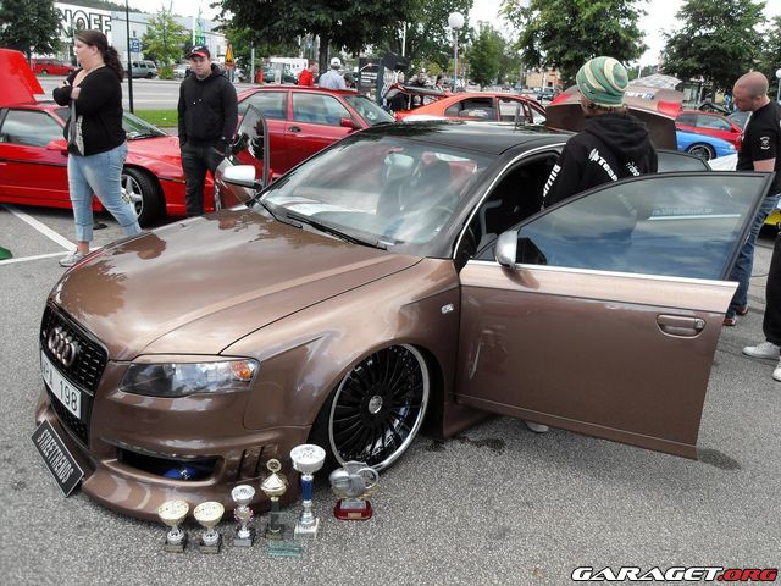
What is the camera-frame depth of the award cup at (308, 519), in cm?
224.7
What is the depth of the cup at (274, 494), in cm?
223.8
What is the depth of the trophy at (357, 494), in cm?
237.9
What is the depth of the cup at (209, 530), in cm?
218.2
